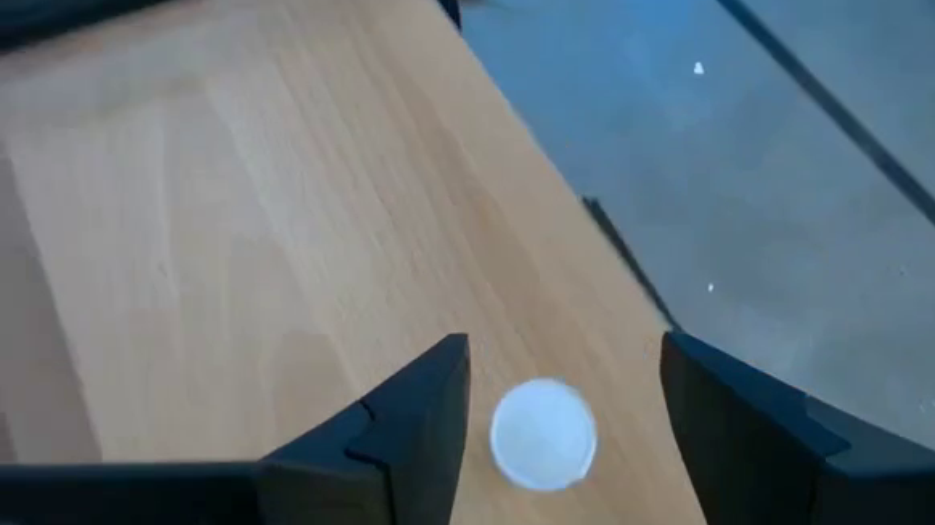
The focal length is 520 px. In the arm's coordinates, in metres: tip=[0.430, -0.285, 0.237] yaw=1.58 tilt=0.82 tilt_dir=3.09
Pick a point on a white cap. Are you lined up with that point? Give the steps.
White cap: pixel (543, 434)
Spot straight below the gripper: (558, 381)
Offset right in the picture ≈ -0.004 m
Offset up in the picture ≈ -0.013 m
Picture right, in the arm's axes = (cos(yaw), sin(yaw)) = (cos(1.58), sin(1.58)) = (-0.009, 1.000)
Picture up, in the arm's axes = (-sin(yaw), cos(yaw)) = (-1.000, -0.009)
Move = offset right × picture right + offset up × picture up = -0.004 × (-0.009, 1.000) + (-0.013) × (-1.000, -0.009) = (0.013, -0.004) m
New position = tip + move = (0.430, -0.285) + (0.013, -0.004) = (0.443, -0.289) m
Length of the move = √(0.013² + (-0.004)²) = 0.014 m
Lined up (within 0.02 m)? 0.014 < 0.02, so yes
